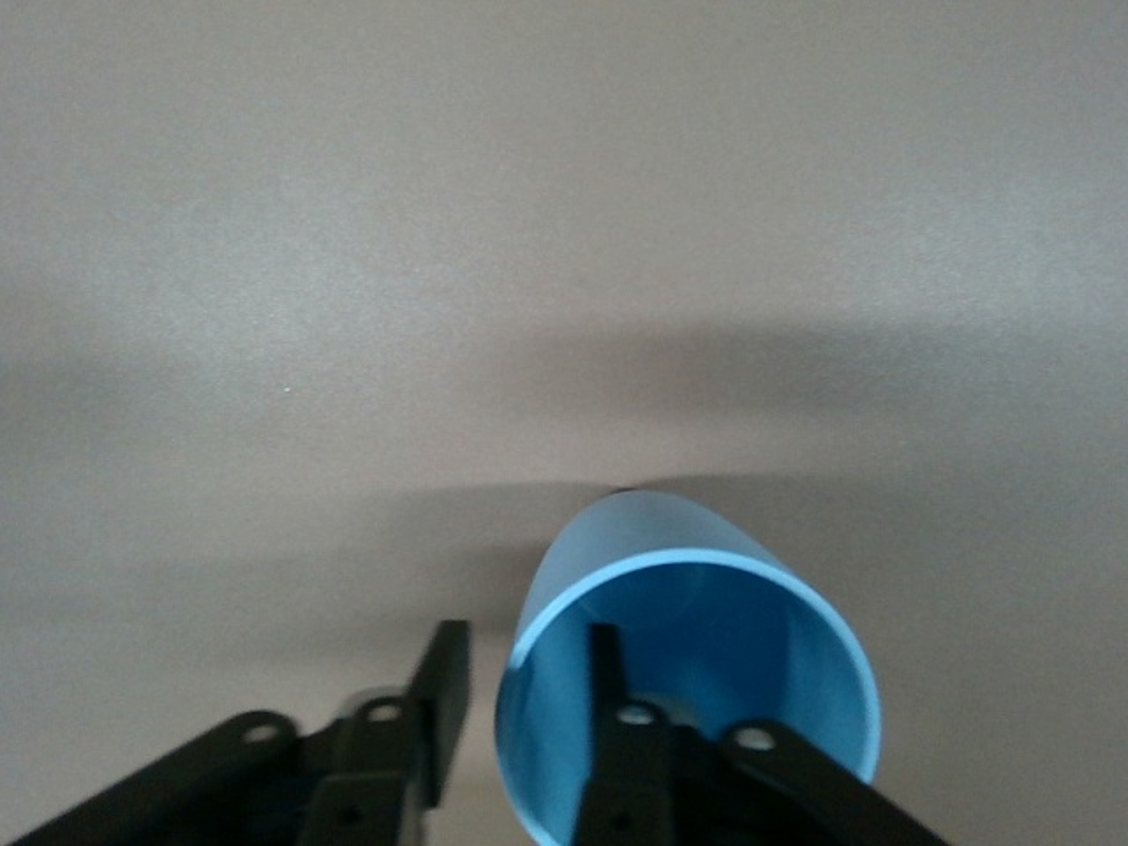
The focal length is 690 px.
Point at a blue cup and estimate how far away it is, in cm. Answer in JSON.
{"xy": [730, 642], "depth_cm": 21.5}
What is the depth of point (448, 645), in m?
0.147
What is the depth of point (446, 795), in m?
0.254
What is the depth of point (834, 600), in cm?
24.5
